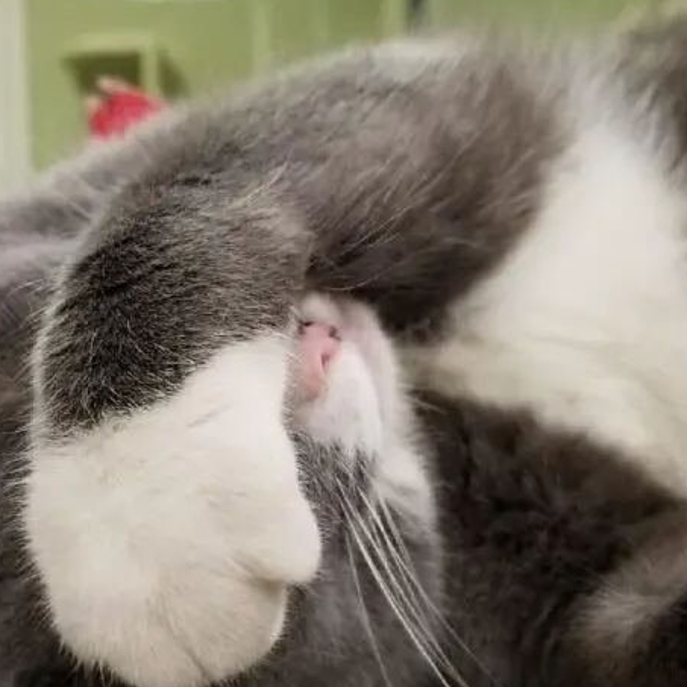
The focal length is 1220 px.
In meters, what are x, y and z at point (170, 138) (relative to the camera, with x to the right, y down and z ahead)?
(-0.14, -0.17, 0.99)

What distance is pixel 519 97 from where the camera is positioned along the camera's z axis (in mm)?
1067

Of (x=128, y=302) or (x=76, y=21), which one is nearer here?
(x=128, y=302)

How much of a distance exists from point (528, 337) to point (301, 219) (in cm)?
23

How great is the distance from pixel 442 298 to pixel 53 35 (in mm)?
2692

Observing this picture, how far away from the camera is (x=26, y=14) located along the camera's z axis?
11.1 feet

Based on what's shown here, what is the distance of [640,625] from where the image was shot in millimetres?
829

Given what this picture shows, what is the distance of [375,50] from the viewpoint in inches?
44.0

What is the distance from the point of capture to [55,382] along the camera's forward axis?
76 cm

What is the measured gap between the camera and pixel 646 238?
1034 millimetres

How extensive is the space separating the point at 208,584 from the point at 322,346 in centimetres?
24

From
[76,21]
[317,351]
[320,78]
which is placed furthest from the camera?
[76,21]

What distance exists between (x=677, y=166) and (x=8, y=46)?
107 inches

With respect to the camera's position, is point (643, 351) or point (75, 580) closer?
point (75, 580)

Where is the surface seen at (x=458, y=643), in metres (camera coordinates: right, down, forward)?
(0.09, 0.24, 0.96)

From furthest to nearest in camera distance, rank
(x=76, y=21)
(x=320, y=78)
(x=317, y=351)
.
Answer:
(x=76, y=21)
(x=320, y=78)
(x=317, y=351)

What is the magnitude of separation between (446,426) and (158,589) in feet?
1.22

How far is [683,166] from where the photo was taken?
1073 millimetres

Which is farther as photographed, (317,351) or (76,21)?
(76,21)

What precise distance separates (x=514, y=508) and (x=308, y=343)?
238 millimetres

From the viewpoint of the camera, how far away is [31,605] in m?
0.85

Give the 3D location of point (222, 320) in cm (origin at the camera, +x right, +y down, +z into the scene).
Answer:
(-8, -1, 76)

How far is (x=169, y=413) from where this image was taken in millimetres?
705
